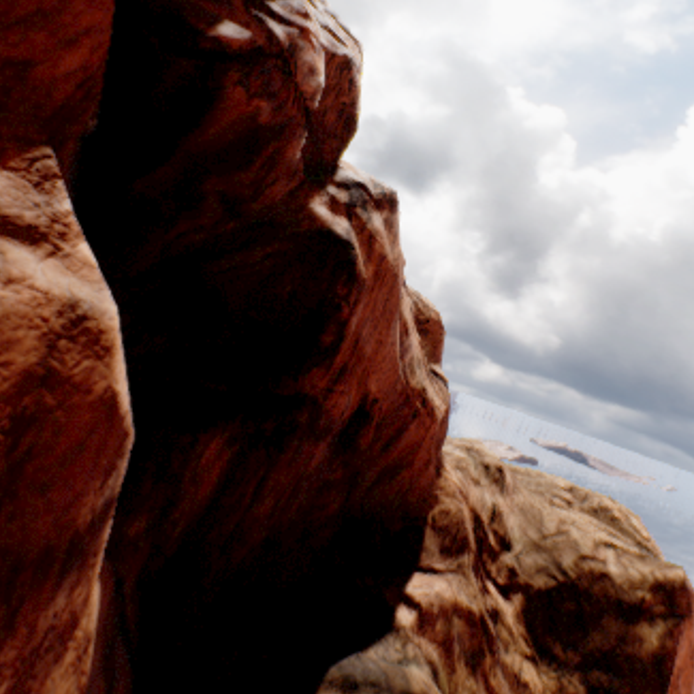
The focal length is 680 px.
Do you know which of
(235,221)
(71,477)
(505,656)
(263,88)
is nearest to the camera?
(71,477)

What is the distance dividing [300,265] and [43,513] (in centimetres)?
501

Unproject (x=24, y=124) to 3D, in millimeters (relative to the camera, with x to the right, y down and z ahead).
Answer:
(-2190, -1557, 4696)

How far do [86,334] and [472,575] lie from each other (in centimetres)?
1096

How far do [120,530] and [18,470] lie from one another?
126 inches

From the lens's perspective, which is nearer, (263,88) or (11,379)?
(11,379)

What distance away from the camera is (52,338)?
4.19 meters

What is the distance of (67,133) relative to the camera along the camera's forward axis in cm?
516

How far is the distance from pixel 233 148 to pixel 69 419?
440 centimetres

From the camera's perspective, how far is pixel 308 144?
975 cm

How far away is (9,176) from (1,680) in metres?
2.85

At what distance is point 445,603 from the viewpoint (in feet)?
38.6

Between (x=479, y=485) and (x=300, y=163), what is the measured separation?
1099cm

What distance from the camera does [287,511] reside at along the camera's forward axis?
10.7 metres

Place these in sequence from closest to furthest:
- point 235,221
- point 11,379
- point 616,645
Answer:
point 11,379 → point 235,221 → point 616,645

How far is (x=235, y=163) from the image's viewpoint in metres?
7.92

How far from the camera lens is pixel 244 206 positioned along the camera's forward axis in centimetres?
838

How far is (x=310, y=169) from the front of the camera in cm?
967

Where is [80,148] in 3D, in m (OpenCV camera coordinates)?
(-2.08, -1.60, 5.39)

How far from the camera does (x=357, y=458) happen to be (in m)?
12.0

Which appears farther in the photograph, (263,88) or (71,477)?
(263,88)

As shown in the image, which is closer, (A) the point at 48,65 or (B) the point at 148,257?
(A) the point at 48,65

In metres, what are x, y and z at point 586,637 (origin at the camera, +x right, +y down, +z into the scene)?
(5.01, 5.81, 14.81)
